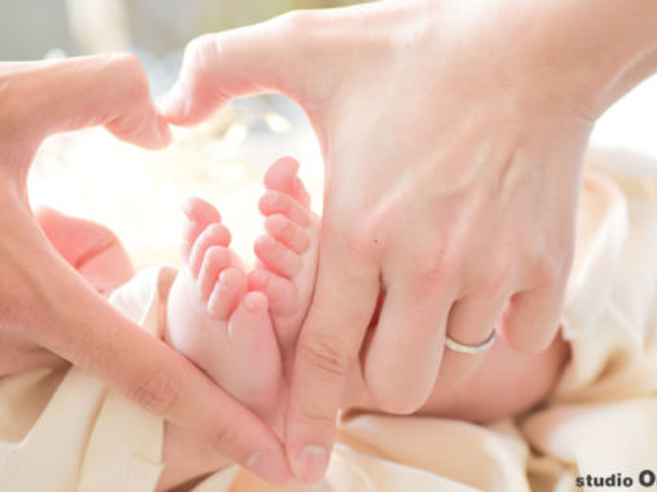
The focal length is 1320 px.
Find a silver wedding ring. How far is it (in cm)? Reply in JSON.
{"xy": [470, 347], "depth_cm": 42.8}
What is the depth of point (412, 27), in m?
0.409
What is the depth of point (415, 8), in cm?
41.2
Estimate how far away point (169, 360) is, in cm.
39.6
